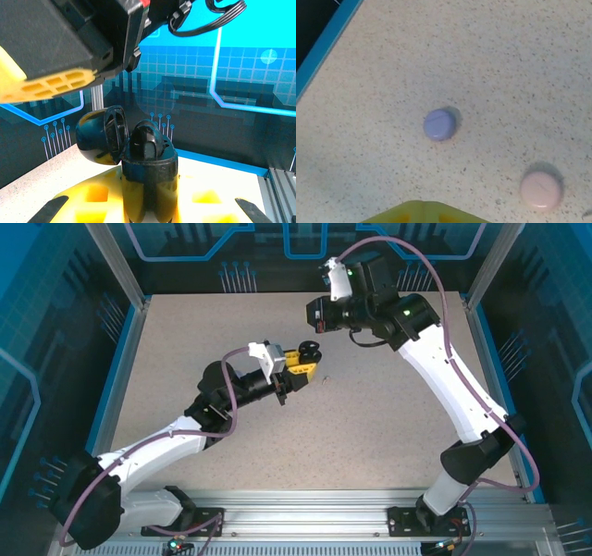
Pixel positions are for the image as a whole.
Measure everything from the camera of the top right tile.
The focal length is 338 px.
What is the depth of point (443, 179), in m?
0.48
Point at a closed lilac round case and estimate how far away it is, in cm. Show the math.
Location: (439, 124)
Edges: (439, 109), (439, 141)
Size in the image = 141 - 109 = 32 px
Actual size ≈ 4.8 cm
Distance from the camera = focal length * actual size / size in the image = 338 * 4.8 / 32 = 50.7 cm
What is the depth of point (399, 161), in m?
0.53
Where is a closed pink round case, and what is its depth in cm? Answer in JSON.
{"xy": [541, 190], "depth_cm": 40.0}
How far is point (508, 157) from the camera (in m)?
0.46
